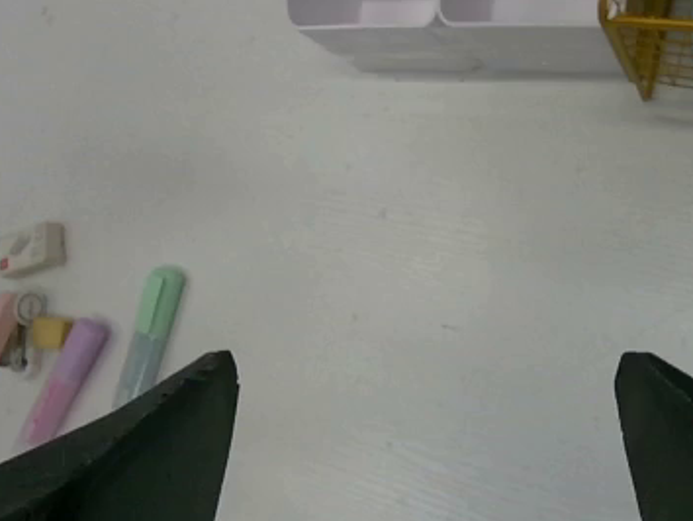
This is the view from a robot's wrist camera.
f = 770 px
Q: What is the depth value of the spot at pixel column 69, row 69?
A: about 62.5 cm
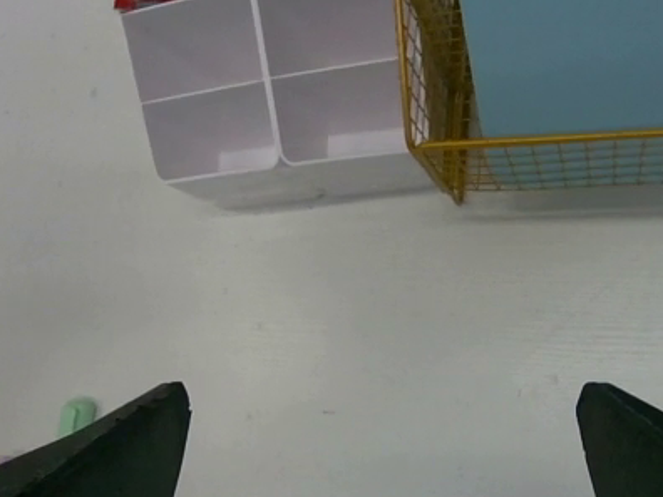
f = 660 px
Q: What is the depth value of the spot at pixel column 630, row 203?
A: about 39.5 cm
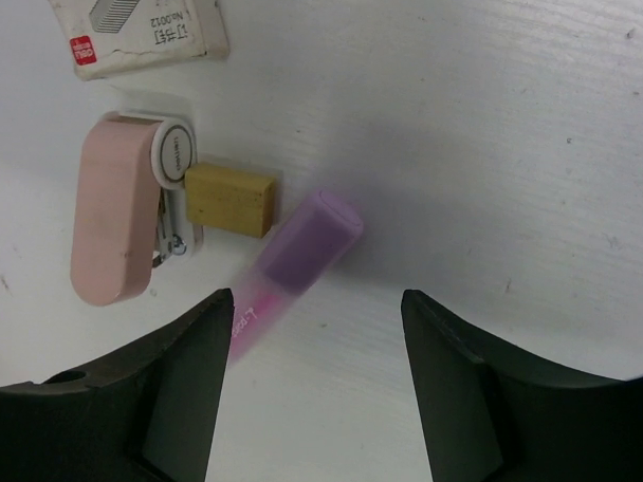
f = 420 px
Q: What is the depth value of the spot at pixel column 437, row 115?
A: about 13.6 cm
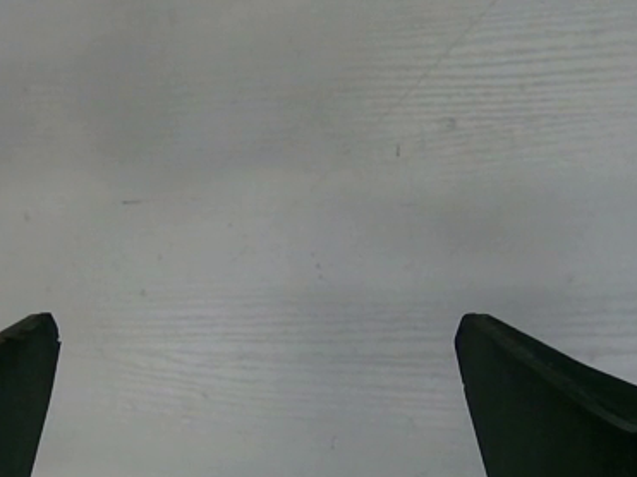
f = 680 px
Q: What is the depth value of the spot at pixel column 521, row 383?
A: about 11.7 cm
